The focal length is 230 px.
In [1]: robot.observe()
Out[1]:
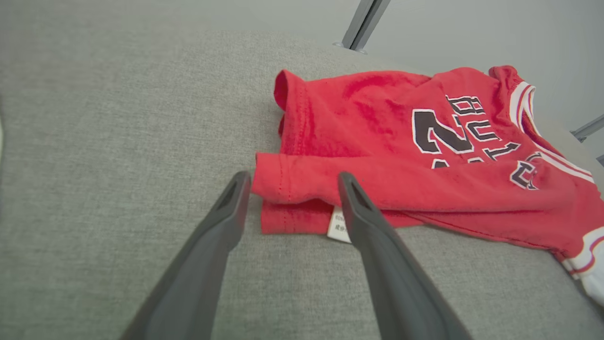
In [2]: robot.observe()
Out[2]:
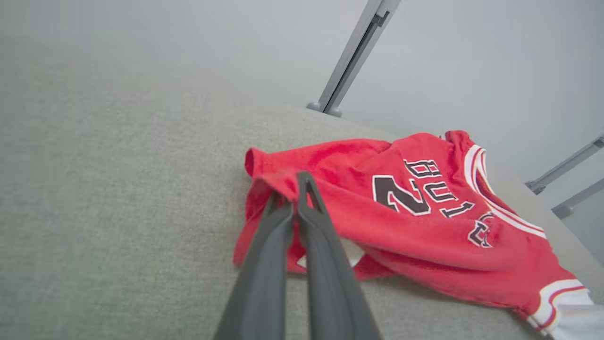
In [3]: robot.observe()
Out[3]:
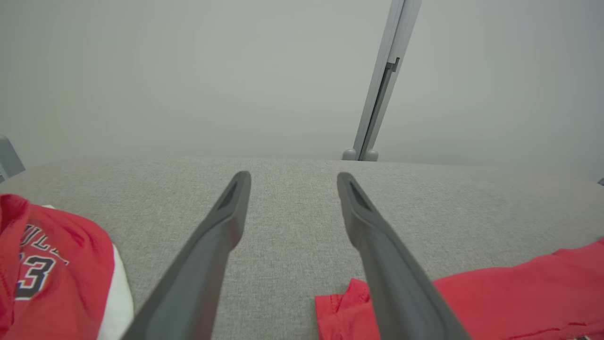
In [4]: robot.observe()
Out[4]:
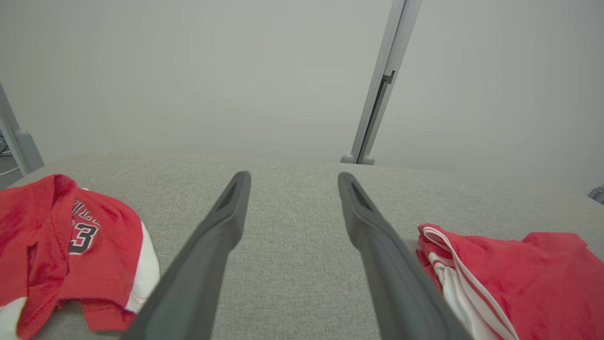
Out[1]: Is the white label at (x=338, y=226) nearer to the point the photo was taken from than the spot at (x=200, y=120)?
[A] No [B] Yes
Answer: B
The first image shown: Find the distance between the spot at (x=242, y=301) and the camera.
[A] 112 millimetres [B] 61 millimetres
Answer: A
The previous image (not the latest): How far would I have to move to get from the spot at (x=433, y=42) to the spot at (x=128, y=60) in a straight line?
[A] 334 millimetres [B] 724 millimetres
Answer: B
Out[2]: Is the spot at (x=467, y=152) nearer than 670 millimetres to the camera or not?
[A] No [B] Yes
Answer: B
